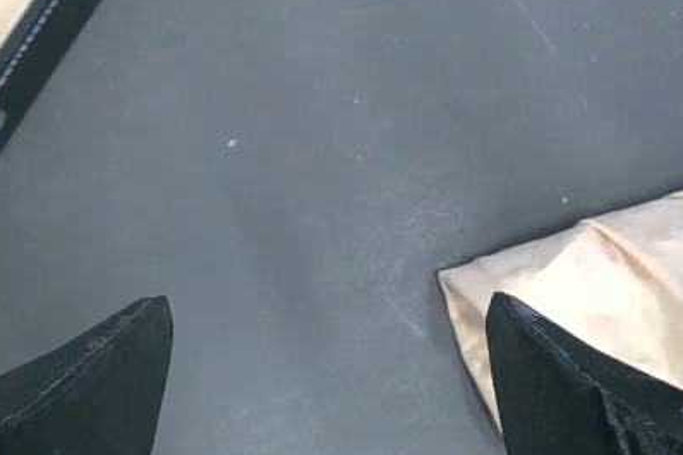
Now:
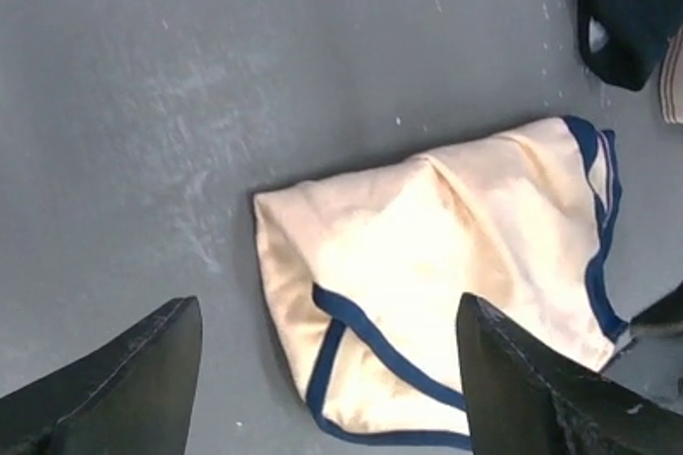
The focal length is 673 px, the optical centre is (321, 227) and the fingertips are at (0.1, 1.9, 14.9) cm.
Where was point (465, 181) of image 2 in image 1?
[629, 237]
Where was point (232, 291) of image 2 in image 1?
[436, 351]
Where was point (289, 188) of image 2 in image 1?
[468, 262]
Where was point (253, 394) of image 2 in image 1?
[468, 440]
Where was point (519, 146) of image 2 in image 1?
out of view
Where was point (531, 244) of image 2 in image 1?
out of view
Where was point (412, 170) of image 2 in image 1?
[574, 234]
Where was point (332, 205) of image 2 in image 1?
[500, 268]
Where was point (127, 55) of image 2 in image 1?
[336, 182]
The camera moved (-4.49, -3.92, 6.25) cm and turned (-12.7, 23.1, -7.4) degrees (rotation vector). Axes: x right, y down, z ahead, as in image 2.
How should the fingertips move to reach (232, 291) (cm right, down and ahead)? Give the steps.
In image 1: (436, 351)
Lens distortion: small
With the camera's turn undone = (436, 351) rotated by (12.7, -23.1, 7.4) degrees = (153, 195)
Shift in y = 195 - 291 = -96 px
Pixels from centre = 195 - 227 = -32 px
Depth = (focal length · move down - pixels from centre · move ahead) / shift = (673 · (-3.92) - (-32) · 6.25) / (-96) = (-2638.16 - (-200)) / (-96) = -2438.16 / (-96) = 25.4 cm
Right of the camera = (x - centre x) · depth / focal length = (232 - 321) · 25.4 / 673 = -3.4 cm
Down from the camera = (y - centre y) · depth / focal length = (291 - 227) · 25.4 / 673 = 2.4 cm
Offset = (right, down, depth) - fingertips = (-3.4, 2.4, 25.4) - (0.1, 1.9, 14.9) = (-3.5, 0.5, 10.5) cm
Would the fingertips close on that exact spot? no
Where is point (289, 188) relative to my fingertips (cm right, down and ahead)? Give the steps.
In image 1: (468, 262)
Lens distortion: small
With the camera's turn undone = (468, 262) rotated by (12.7, -23.1, 7.4) degrees = (197, 111)
Shift in x = 197 - 289 = -92 px
Pixels from centre = 197 - 321 = -124 px
Depth = (focal length · move right - pixels from centre · move ahead) / shift = (673 · (-4.49) - (-124) · 6.25) / (-92) = (-3021.77 - (-775)) / (-92) = -2246.77 / (-92) = 24.4 cm
Right of the camera = (x - centre x) · depth / focal length = (289 - 321) · 24.4 / 673 = -1.2 cm
Down from the camera = (y - centre y) · depth / focal length = (188 - 227) · 24.4 / 673 = -1.4 cm
Offset = (right, down, depth) - fingertips = (-1.2, -1.4, 24.4) - (0.1, 1.9, 14.9) = (-1.3, -3.3, 9.5) cm
Would the fingertips close on that exact spot? no
